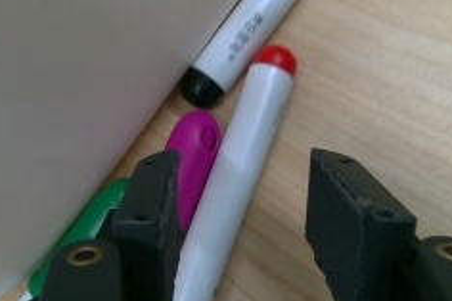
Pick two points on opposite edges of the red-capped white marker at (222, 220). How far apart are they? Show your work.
Physical size ≈ 1.3 cm
Endpoints: (197, 210), (238, 227)
Size in pixels = √((238 − 197)² + (227 − 210)²) = 44 px
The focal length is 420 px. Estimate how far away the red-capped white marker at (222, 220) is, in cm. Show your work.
Depth = focal length × physical size ÷ size in pixels = 420 × 1.3 ÷ 44 = 12.4 cm
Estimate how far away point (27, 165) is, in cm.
10.4
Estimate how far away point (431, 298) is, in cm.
6.2
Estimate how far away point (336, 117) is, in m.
0.137
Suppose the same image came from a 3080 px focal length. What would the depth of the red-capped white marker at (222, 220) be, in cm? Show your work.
Depth = focal length × physical size ÷ size in pixels = 3080 × 1.3 ÷ 44 = 91.0 cm
